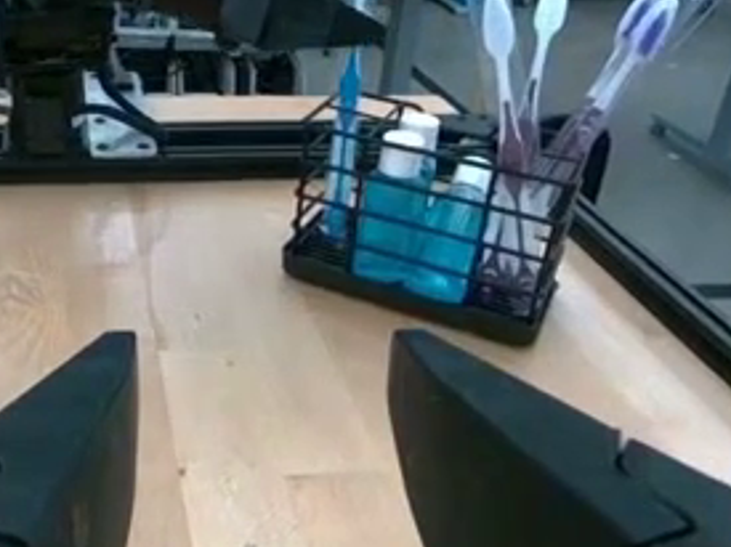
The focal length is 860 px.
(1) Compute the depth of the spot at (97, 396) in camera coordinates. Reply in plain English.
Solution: Maybe 8.0 cm.
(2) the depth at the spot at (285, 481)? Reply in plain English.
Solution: Its depth is about 38.9 cm.
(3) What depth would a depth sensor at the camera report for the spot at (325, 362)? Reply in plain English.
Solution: Maybe 47.1 cm.
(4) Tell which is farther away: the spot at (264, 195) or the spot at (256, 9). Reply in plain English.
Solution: It's the spot at (264, 195).
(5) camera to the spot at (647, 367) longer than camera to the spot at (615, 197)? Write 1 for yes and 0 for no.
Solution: 0
